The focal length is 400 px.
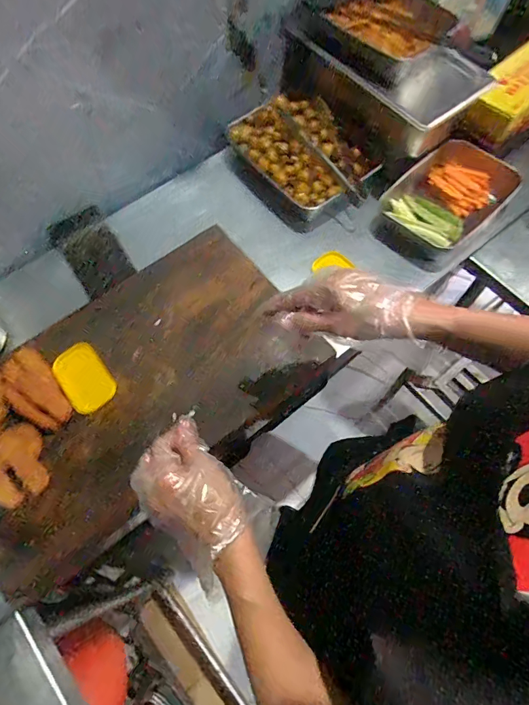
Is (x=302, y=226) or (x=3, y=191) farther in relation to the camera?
(x=302, y=226)

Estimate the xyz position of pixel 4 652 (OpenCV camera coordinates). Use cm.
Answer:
(-30.6, 35.4, 46.7)

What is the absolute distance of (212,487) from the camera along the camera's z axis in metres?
0.36

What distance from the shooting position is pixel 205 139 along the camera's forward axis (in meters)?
0.76

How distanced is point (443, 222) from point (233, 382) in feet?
1.51

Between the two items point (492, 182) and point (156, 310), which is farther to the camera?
point (492, 182)

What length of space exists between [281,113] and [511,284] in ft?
1.68

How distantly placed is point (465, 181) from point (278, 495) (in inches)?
40.42

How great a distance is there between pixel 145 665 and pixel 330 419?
86.2 cm

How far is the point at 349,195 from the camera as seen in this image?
2.226ft

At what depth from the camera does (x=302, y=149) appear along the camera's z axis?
71.3 cm

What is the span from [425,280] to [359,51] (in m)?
0.40

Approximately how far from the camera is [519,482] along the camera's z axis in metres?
0.23

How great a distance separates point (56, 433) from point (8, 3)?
1.672 ft

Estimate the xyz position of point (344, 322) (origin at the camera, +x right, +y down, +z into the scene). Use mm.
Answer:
(76, -29, 377)

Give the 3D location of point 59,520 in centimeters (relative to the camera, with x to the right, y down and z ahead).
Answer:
(-26.1, 21.4, 50.6)

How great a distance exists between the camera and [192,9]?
1.979 feet

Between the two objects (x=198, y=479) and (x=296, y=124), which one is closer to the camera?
(x=198, y=479)

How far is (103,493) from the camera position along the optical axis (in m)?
0.52

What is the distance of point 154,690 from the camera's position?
927 mm

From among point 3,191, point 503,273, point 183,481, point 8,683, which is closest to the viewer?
point 183,481

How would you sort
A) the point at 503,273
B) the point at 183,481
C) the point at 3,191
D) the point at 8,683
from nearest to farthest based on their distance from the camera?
the point at 183,481 < the point at 8,683 < the point at 3,191 < the point at 503,273

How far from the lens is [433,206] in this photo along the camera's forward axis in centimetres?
70.4
